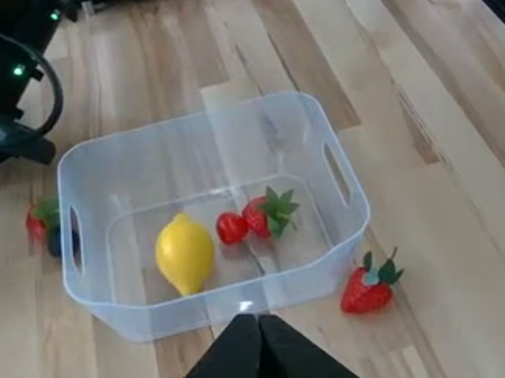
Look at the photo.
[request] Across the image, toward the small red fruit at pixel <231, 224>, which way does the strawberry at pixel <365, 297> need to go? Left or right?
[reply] left
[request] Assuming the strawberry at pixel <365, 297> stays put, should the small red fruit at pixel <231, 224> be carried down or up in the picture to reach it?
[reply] down
